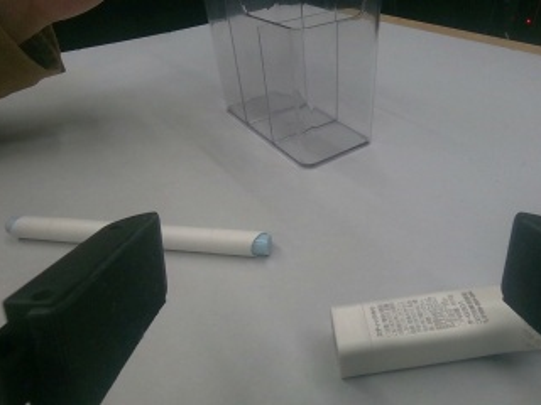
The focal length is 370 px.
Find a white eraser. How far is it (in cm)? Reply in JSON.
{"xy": [433, 329], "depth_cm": 12.4}
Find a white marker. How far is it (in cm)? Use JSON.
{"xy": [200, 240], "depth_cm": 18.3}
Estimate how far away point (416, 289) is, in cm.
16.3
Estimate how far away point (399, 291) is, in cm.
16.2
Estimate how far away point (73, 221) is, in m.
0.196
